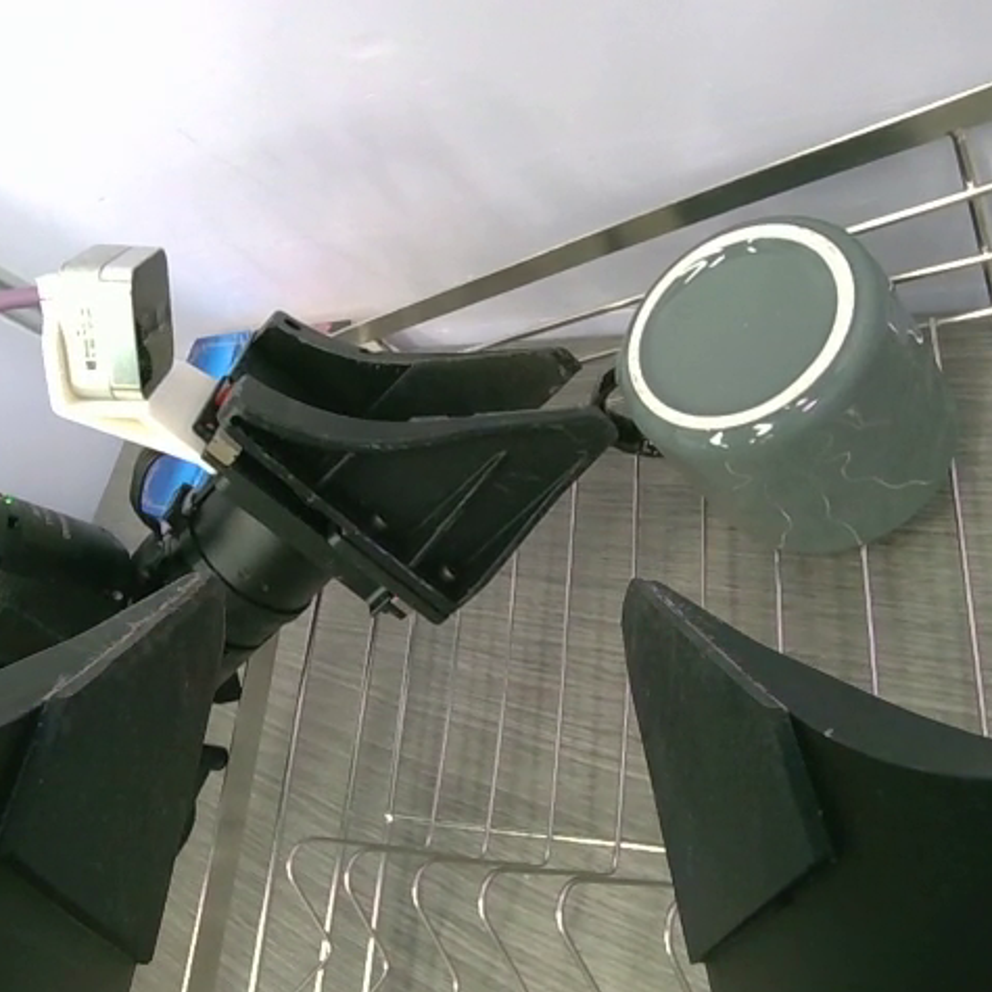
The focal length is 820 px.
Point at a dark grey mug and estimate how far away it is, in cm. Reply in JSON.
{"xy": [777, 374], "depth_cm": 23.4}
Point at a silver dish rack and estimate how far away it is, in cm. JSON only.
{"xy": [429, 825], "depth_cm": 38.8}
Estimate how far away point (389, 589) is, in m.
0.26
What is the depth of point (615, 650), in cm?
36.1
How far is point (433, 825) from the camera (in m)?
0.38
